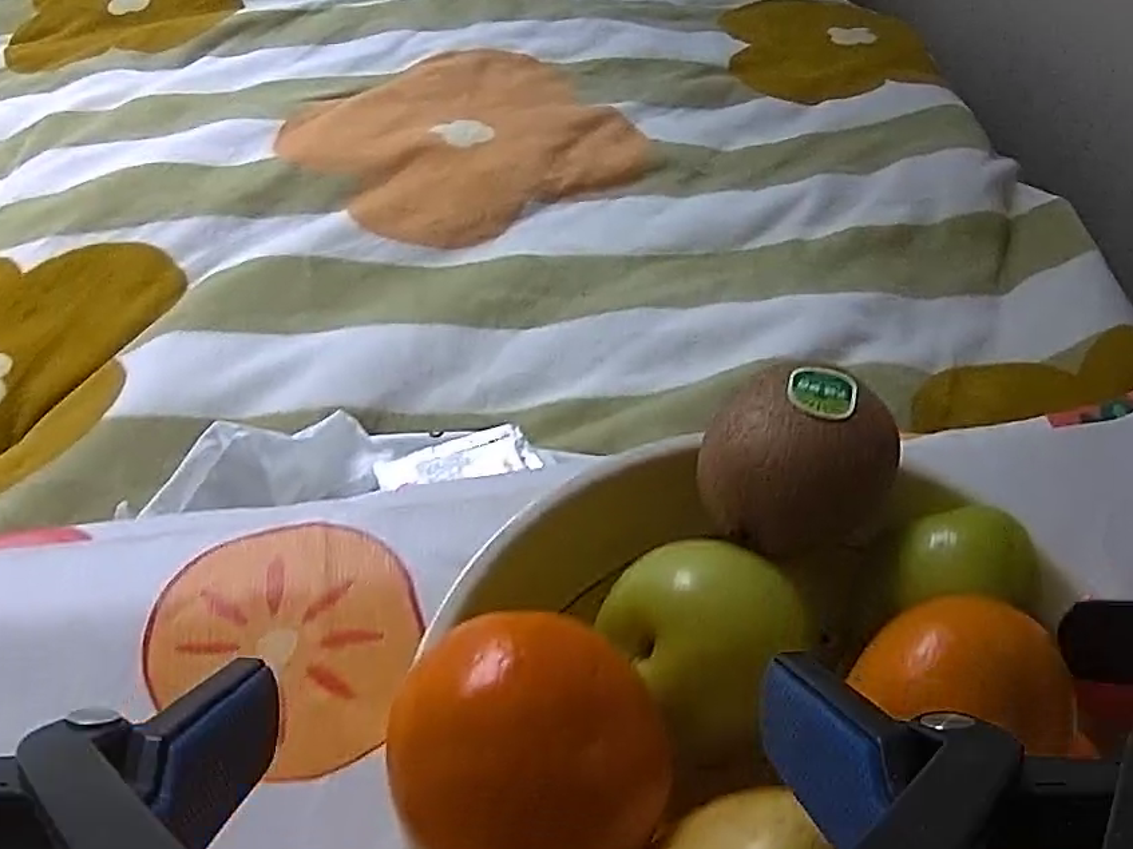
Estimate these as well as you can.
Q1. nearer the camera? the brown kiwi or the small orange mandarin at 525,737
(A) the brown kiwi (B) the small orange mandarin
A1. B

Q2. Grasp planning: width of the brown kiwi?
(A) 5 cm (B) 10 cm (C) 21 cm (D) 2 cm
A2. A

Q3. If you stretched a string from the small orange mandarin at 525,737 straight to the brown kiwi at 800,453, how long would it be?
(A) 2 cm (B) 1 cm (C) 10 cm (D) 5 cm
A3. C

